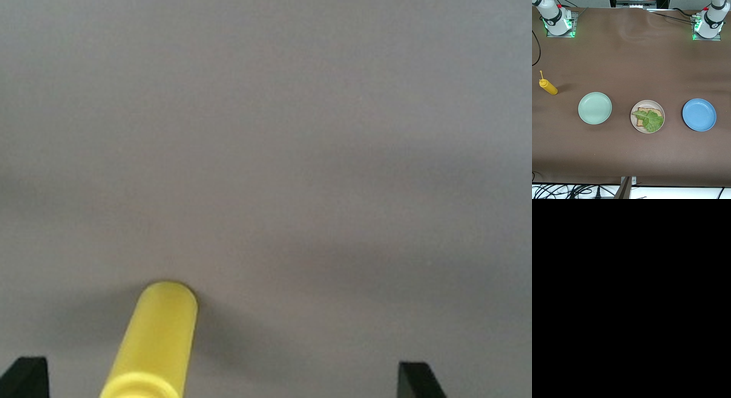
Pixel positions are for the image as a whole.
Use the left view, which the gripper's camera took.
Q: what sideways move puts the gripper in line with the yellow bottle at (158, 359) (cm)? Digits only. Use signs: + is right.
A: -5.4
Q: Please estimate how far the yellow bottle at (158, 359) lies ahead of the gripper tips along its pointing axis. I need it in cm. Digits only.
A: 18.9
